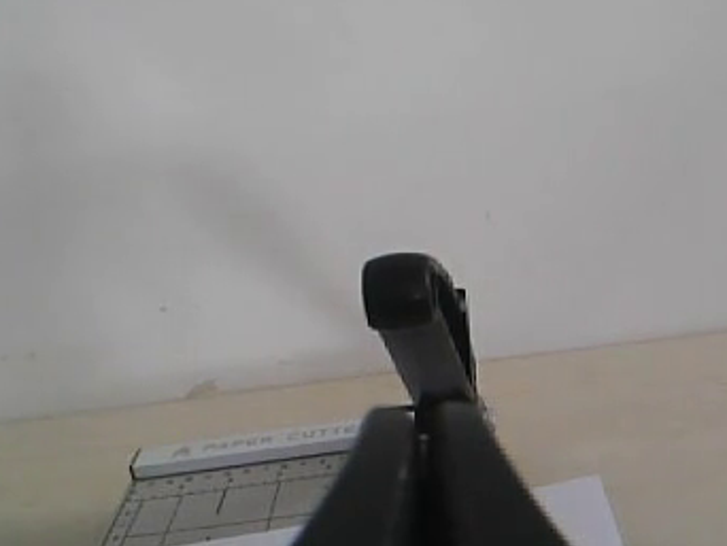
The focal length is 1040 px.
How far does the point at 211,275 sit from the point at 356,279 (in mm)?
94

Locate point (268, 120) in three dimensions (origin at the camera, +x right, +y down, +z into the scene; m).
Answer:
(-0.058, -0.094, 0.643)

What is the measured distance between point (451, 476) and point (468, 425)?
13 millimetres

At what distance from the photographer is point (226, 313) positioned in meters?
0.702

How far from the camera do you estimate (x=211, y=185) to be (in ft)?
2.183

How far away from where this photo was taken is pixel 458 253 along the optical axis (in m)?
0.665

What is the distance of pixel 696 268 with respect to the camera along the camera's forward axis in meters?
0.651

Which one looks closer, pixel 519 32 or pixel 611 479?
pixel 611 479

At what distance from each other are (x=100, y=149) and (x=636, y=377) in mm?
360

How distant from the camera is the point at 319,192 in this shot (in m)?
0.659

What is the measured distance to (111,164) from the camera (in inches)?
26.26

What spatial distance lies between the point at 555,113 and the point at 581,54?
3.9cm

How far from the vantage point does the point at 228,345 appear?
2.333 ft

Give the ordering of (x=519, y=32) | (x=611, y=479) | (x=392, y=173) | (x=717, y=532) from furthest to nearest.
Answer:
(x=392, y=173) → (x=519, y=32) → (x=611, y=479) → (x=717, y=532)

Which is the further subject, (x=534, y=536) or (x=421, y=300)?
(x=421, y=300)

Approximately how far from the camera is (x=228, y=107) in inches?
25.30

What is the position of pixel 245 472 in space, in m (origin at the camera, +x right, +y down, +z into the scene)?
(-0.060, 0.101, 0.549)

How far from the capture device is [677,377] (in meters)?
0.624

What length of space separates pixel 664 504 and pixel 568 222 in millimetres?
198

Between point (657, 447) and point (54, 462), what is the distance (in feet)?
1.218

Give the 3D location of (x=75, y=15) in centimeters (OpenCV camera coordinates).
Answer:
(-17.2, -15.4, 63.0)

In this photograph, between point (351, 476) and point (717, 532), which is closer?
point (351, 476)

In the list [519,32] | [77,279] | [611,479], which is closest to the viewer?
[611,479]
